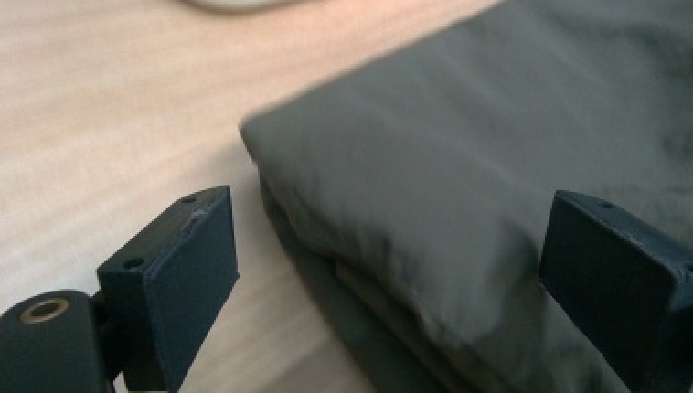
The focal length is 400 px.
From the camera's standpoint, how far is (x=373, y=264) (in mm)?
98

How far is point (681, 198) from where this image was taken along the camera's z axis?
0.509ft

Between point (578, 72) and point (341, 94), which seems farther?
point (578, 72)

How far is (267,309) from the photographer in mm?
122

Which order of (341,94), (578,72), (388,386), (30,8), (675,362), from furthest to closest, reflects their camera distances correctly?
(578,72), (30,8), (341,94), (388,386), (675,362)

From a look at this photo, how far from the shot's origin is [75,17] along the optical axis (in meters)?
0.157

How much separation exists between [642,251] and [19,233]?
6.15 inches

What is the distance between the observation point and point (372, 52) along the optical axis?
0.604 ft

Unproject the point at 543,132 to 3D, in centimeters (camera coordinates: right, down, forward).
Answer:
(8.1, -2.6, 16.0)

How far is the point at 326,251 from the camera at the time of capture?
105 millimetres

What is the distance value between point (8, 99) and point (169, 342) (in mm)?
123

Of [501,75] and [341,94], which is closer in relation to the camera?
[341,94]

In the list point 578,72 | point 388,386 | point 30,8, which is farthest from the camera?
point 578,72

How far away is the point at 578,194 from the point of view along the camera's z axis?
92 millimetres

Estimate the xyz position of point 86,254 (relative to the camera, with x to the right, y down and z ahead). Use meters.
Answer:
(-0.077, 0.017, 0.118)

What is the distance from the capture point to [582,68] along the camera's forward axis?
0.589 ft

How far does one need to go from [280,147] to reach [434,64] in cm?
8.7

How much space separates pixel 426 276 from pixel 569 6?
0.566 ft

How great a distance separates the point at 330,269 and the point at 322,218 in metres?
0.029

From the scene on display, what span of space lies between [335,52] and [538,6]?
10.2 cm

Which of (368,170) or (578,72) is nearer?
(368,170)

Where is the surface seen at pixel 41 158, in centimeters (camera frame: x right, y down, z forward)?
(-9.9, -1.2, 12.9)

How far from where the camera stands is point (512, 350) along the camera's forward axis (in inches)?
3.75
